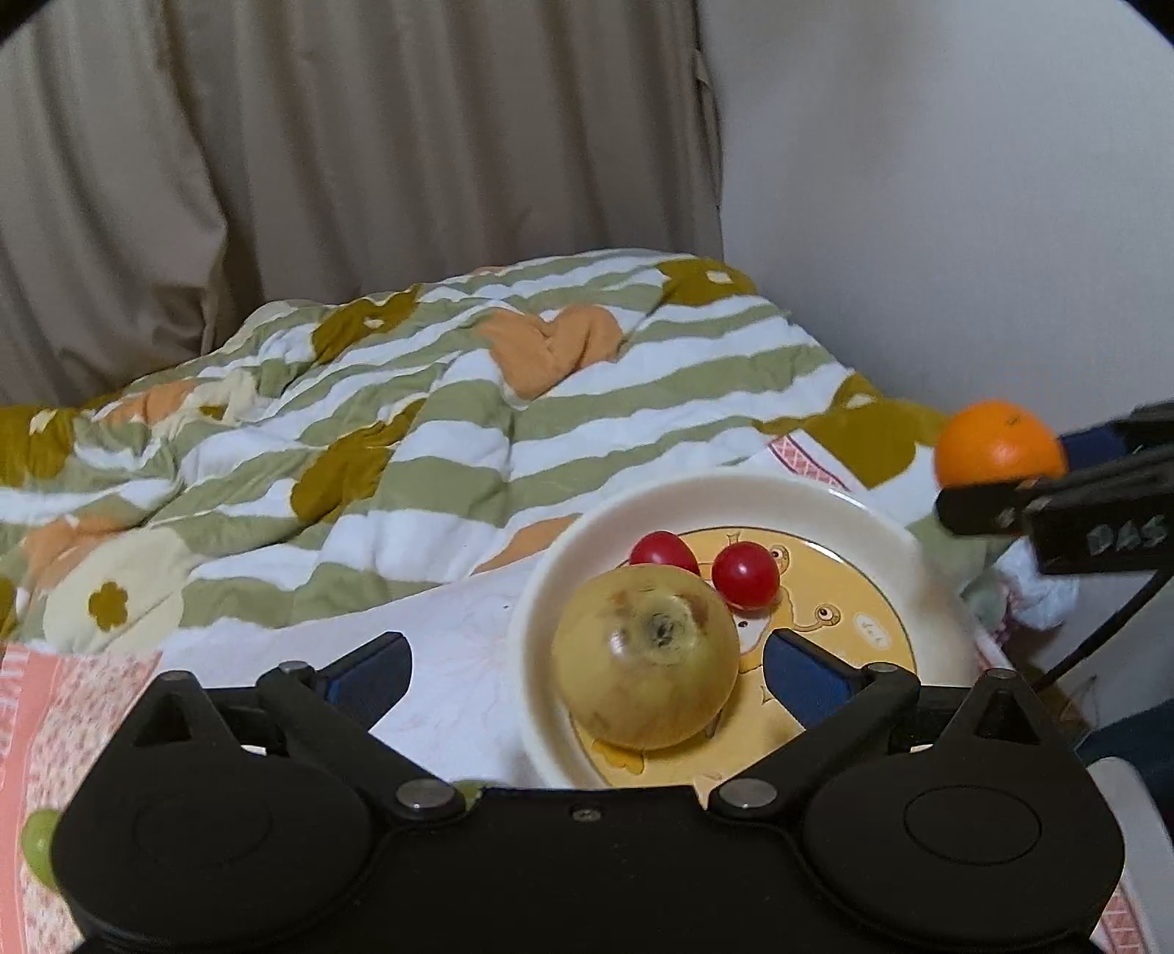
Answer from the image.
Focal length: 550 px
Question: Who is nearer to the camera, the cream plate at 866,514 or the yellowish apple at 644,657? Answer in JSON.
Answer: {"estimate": "yellowish apple"}

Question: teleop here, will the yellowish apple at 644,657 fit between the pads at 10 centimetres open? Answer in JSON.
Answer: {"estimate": true}

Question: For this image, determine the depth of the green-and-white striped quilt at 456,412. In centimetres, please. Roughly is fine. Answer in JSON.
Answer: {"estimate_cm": 64}

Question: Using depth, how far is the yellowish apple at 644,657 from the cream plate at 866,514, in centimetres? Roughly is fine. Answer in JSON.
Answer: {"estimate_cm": 15}

